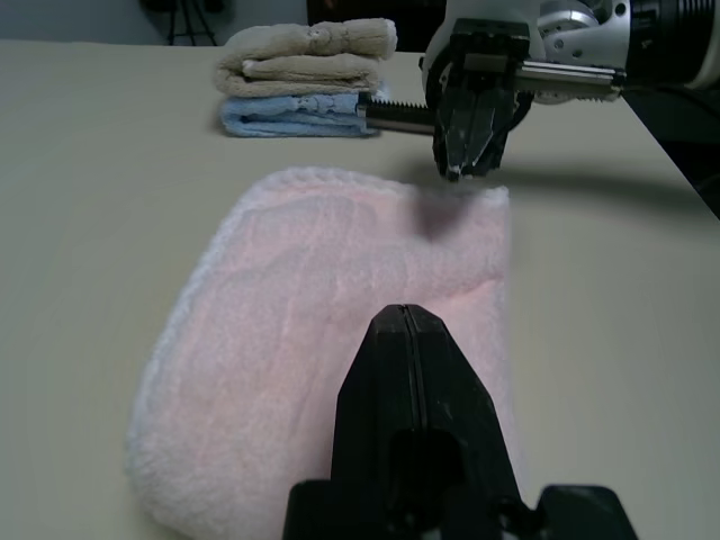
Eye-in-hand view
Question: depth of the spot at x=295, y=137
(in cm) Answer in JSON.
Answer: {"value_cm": 44.3}

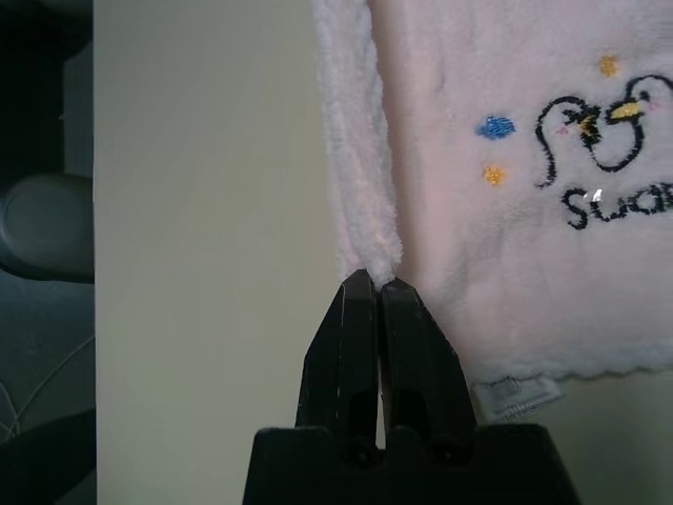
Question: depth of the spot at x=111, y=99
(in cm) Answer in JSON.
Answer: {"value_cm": 17.2}

